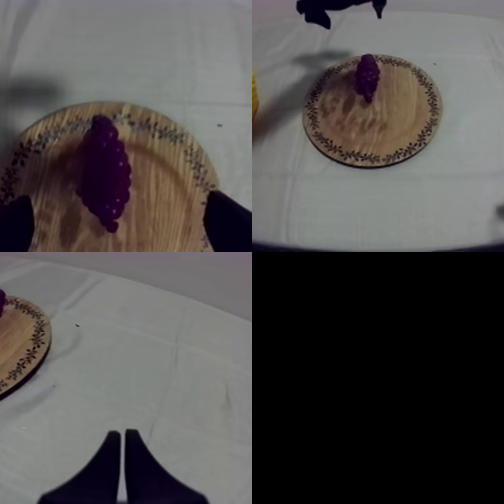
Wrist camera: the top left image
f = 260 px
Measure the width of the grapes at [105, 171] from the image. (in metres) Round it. 0.07m
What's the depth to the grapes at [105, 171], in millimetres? 343mm
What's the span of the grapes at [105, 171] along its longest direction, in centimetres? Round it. 14cm
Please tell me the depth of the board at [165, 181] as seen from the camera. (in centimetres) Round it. 36cm
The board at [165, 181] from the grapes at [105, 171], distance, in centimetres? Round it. 9cm
